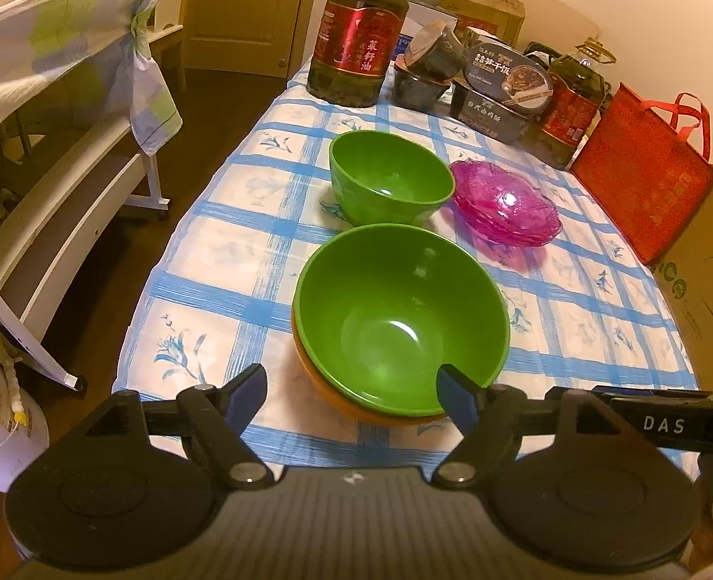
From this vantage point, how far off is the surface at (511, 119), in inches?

26.9 in.

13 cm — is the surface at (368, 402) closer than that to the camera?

No.

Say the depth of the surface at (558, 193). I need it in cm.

65.3 cm.

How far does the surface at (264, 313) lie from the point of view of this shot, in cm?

31.6 cm.

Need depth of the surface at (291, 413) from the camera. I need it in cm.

26.6 cm.

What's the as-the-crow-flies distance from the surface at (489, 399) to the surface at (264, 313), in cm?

25.0 cm.

